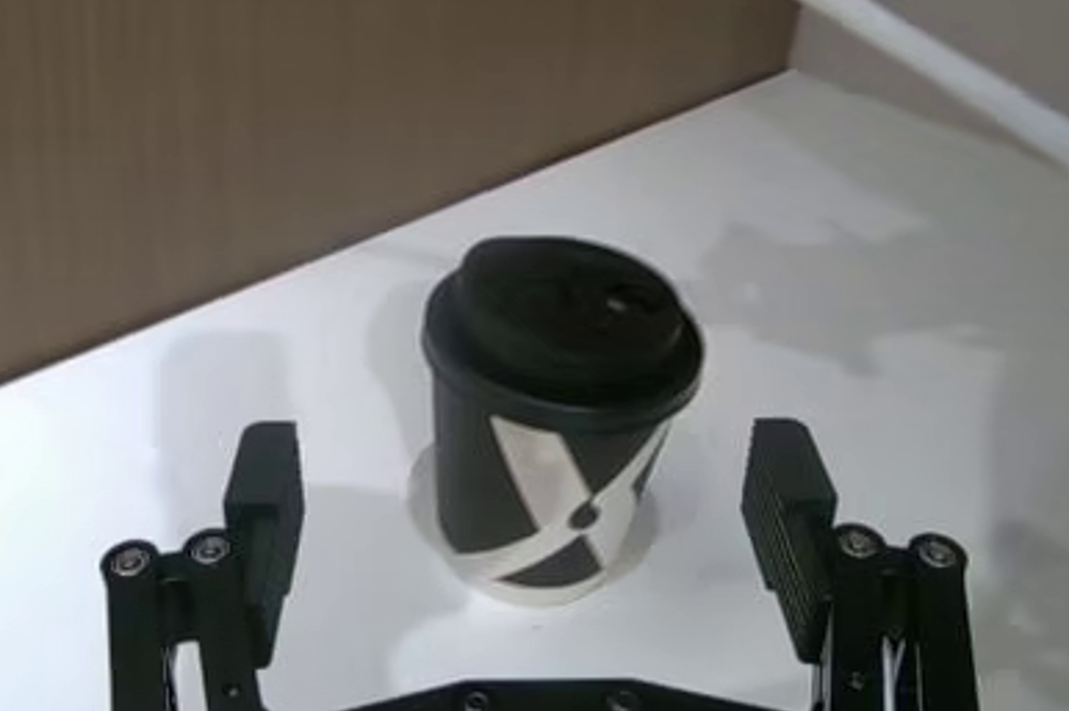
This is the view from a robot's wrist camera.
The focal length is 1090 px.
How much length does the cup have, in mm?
120
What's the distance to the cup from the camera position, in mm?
310
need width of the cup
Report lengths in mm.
72
